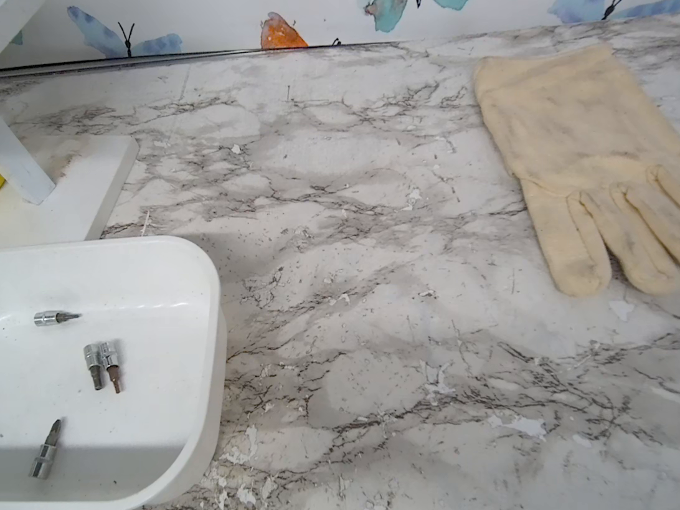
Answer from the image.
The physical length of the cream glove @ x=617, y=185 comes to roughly 0.243 meters.
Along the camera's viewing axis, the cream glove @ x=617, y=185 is 0.317 meters out.
